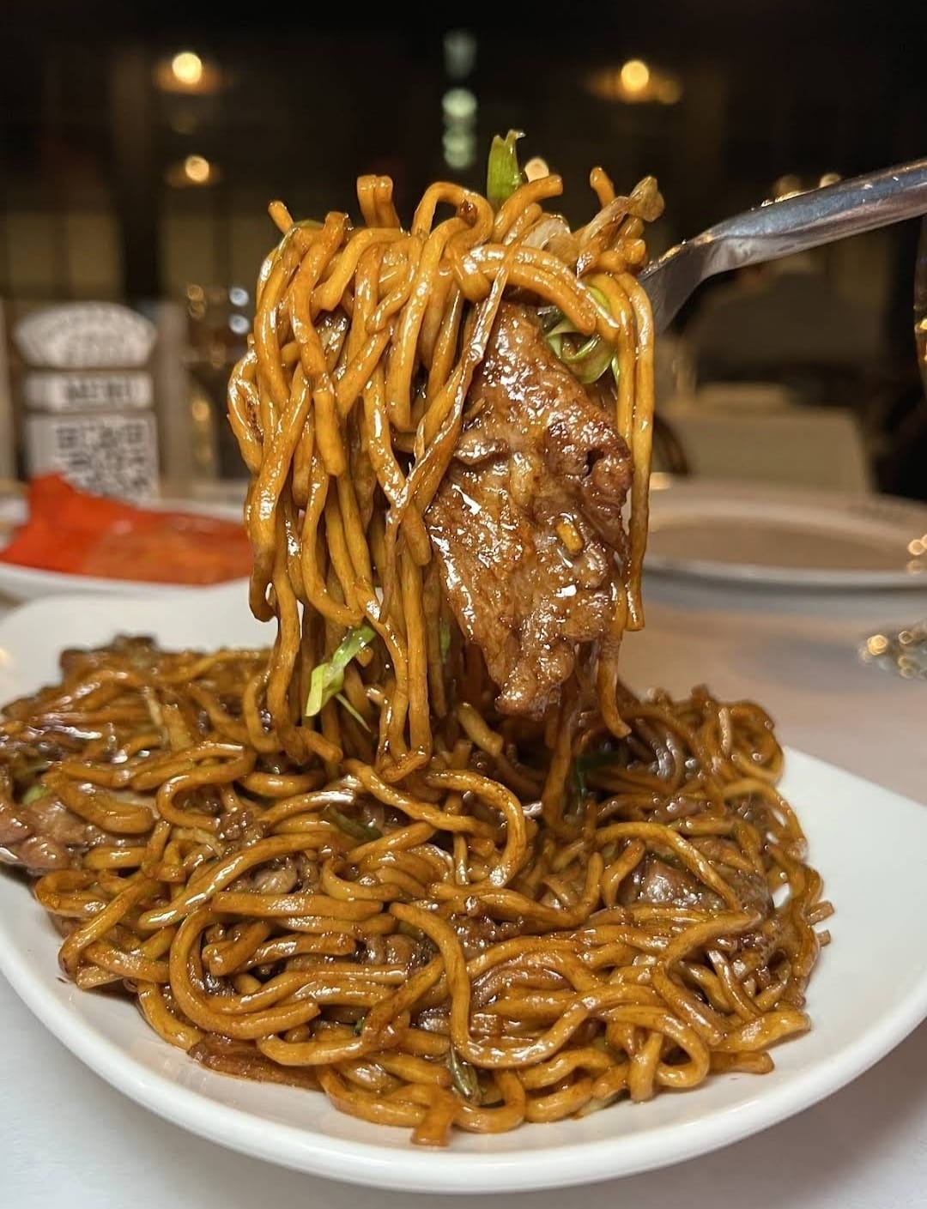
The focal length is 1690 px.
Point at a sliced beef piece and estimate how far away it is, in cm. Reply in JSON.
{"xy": [530, 517], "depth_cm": 36.7}
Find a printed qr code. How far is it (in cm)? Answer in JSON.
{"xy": [98, 452], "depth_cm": 61.1}
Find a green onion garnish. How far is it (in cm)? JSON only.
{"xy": [336, 667], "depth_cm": 37.9}
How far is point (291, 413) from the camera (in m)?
0.366
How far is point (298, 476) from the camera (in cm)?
36.9
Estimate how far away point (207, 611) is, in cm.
49.9
